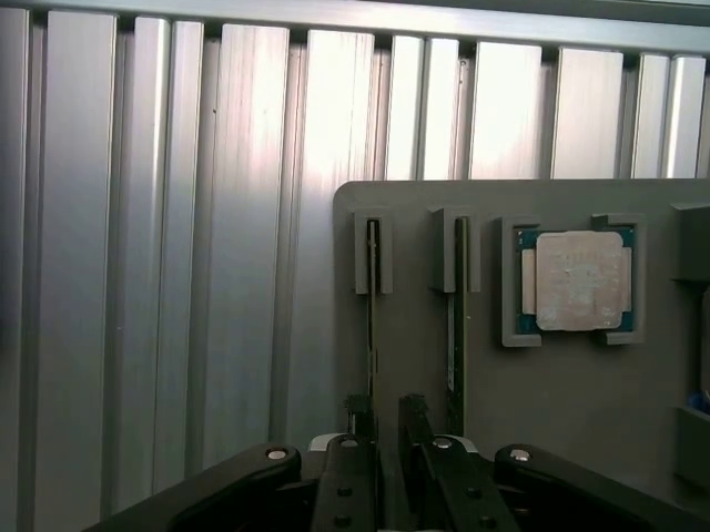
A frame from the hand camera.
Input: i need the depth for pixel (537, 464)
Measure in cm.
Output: The picture puts pixel (537, 464) at a depth of 9.2cm.
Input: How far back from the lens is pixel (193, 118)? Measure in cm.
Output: The distance between the lens and pixel (193, 118) is 20.4cm.
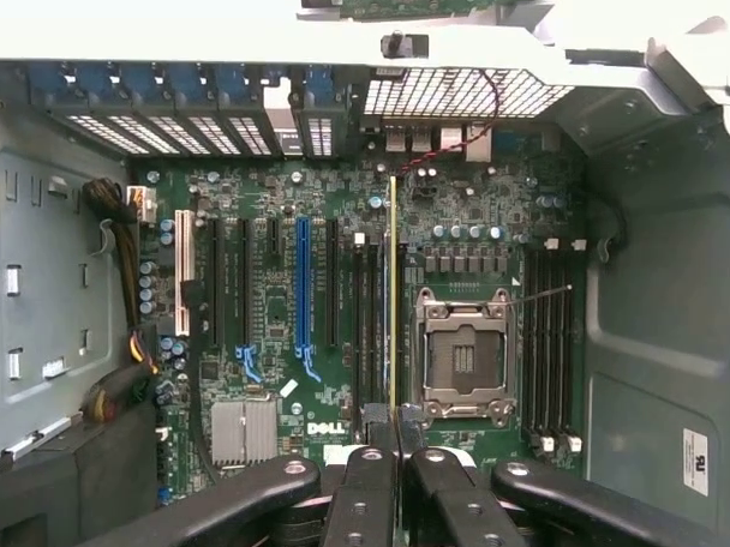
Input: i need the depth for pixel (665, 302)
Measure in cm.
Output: The picture puts pixel (665, 302) at a depth of 27.4cm.
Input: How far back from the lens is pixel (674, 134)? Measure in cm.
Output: The distance between the lens and pixel (674, 134) is 24.5cm.
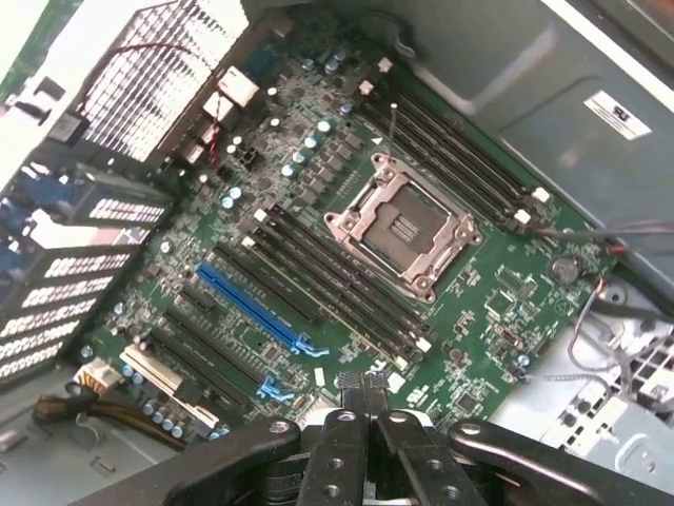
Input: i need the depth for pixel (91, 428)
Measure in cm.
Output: The picture puts pixel (91, 428) at a depth of 26.9cm.
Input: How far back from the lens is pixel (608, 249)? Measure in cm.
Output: The distance between the lens and pixel (608, 249) is 28.8cm.
